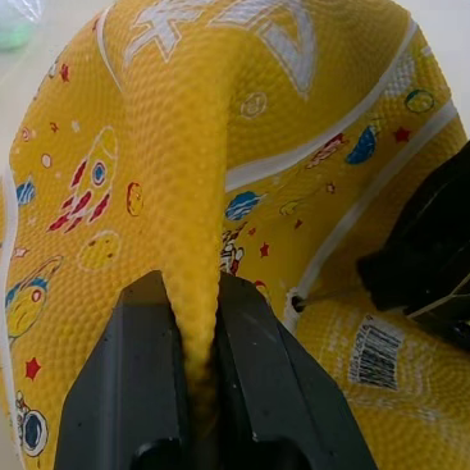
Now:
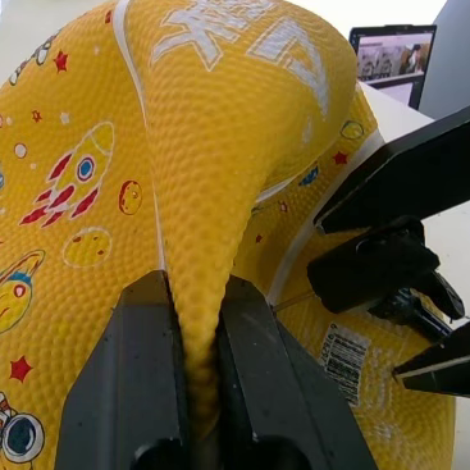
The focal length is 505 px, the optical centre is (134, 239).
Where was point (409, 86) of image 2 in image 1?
out of view
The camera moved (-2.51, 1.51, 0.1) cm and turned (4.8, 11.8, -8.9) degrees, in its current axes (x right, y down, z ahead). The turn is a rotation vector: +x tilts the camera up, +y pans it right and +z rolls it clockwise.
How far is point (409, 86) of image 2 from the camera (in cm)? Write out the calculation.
In image 1: out of view, so can't triangulate
Estimated depth ≈ 84.0 cm
